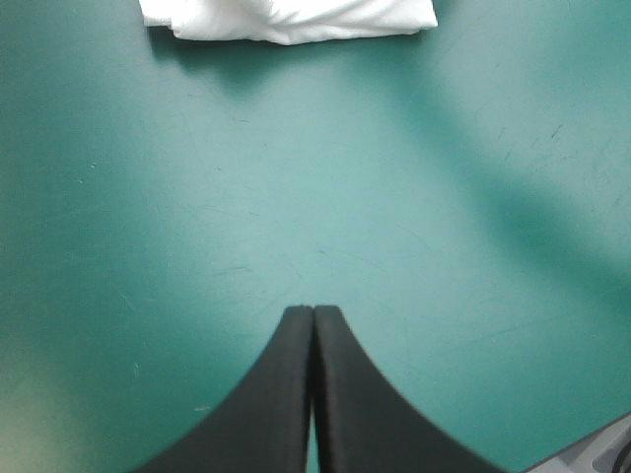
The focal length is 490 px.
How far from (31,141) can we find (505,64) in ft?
1.277

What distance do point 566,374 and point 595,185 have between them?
160mm

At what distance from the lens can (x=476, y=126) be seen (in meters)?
0.414

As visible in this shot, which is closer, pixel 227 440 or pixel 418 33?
pixel 227 440

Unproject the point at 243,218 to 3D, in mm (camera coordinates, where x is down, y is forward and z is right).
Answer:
(5, 363, -51)

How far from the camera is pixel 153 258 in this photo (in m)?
0.345

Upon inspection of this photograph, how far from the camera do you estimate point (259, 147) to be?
1.243ft

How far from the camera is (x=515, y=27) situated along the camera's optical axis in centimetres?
44.7

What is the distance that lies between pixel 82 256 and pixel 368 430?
31.7 cm

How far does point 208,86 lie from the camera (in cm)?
38.5

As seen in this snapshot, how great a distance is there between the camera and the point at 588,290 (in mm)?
392

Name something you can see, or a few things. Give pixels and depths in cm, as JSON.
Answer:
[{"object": "T-shirt", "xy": [287, 21], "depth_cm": 38.5}]

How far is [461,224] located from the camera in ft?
1.278

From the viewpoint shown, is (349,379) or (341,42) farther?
(341,42)

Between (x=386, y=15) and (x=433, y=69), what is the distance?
6.1 cm

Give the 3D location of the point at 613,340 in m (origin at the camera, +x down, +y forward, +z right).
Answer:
(0.100, 0.385, 0.236)

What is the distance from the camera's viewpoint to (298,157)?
1.253ft

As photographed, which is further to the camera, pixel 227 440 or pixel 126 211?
pixel 126 211
